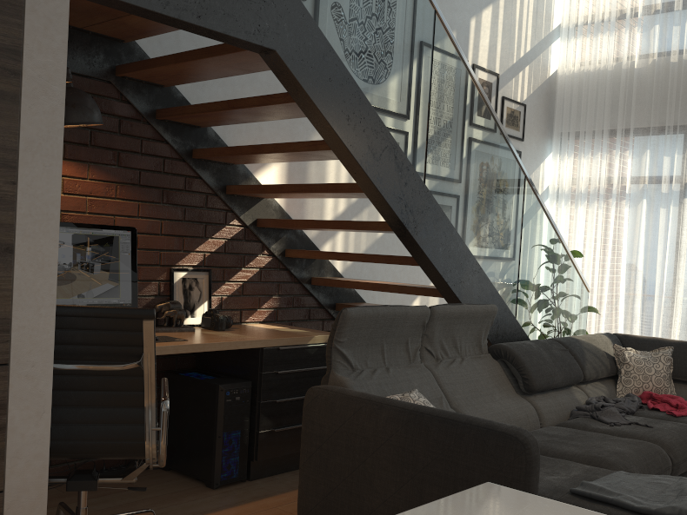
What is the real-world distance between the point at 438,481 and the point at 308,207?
257 cm

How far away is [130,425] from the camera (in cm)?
272

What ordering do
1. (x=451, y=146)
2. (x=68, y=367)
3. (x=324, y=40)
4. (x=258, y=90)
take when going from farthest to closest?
(x=258, y=90)
(x=451, y=146)
(x=324, y=40)
(x=68, y=367)

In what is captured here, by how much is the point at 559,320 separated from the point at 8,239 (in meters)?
3.92

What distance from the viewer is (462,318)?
3.95 m

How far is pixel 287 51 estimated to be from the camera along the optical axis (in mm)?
3140

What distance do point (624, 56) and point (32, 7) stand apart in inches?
231

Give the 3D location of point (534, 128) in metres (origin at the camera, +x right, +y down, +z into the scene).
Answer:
(1.77, -1.19, 7.20)

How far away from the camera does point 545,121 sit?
290 inches

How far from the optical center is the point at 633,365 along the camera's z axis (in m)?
4.85

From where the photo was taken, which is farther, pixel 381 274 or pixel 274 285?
pixel 381 274

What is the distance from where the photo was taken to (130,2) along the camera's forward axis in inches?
102

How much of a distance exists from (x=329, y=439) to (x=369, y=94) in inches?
62.4

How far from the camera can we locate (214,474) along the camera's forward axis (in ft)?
12.5

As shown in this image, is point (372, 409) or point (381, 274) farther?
point (381, 274)

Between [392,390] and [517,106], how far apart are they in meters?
4.22

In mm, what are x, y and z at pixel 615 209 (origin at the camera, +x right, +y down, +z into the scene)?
(2414, -423, 6882)

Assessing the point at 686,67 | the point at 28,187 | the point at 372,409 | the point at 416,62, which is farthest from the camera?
the point at 686,67

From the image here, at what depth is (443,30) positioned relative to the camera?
4028 mm

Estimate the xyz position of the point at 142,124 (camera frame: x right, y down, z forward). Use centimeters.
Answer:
(-105, -69, 404)

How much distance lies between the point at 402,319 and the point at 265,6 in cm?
149

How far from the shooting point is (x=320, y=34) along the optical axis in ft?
10.8

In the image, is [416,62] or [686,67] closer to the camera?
[416,62]
